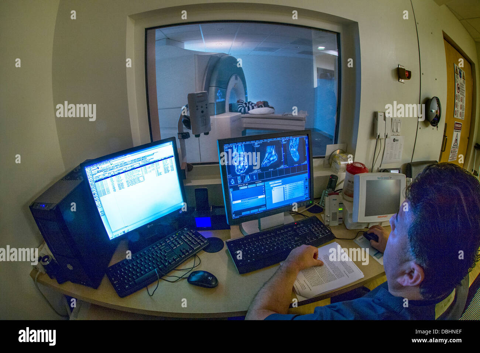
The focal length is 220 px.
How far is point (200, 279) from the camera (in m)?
0.975
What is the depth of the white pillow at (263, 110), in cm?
230.7
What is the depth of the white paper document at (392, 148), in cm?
183.5
